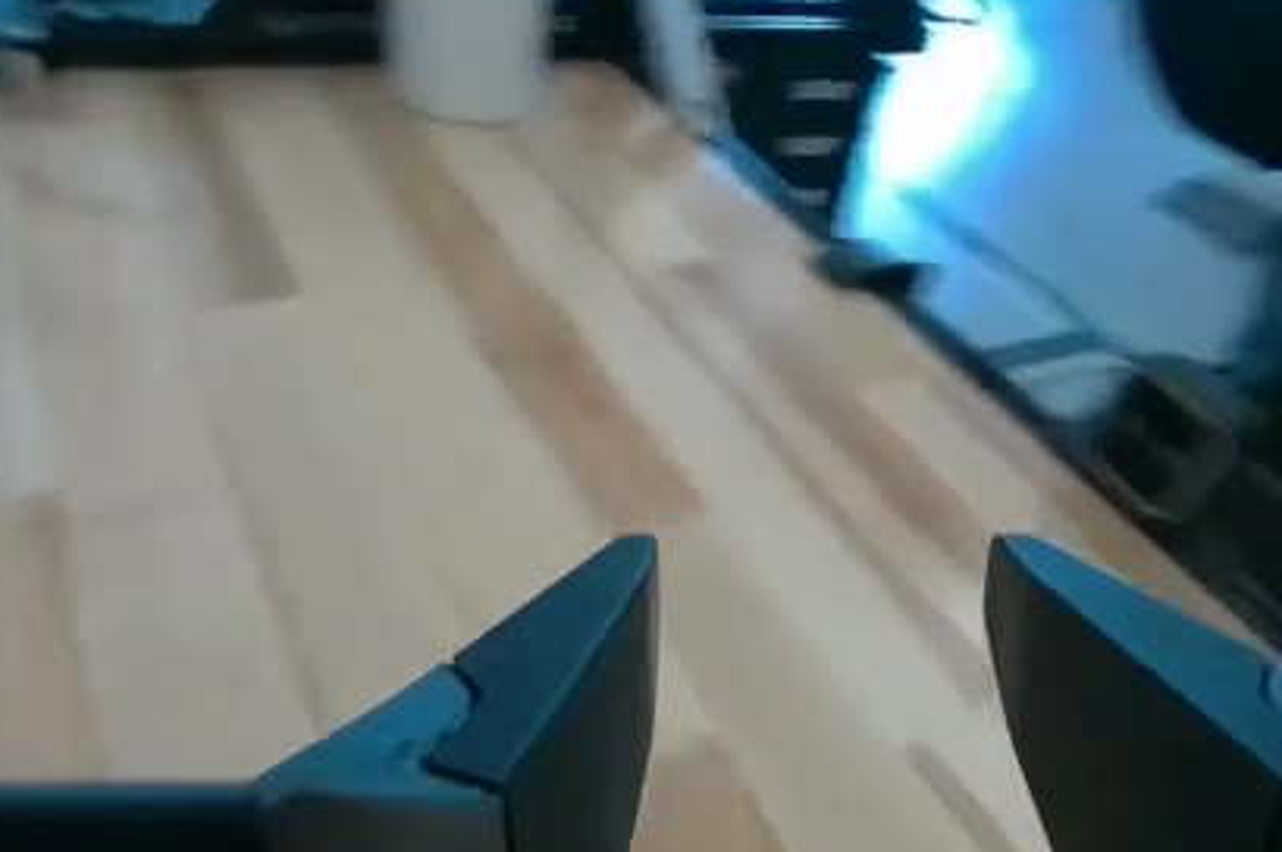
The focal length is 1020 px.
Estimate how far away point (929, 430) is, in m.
0.398
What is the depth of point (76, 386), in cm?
33.0
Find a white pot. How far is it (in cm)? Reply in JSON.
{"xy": [462, 23], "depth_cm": 51.0}
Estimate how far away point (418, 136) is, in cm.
51.8
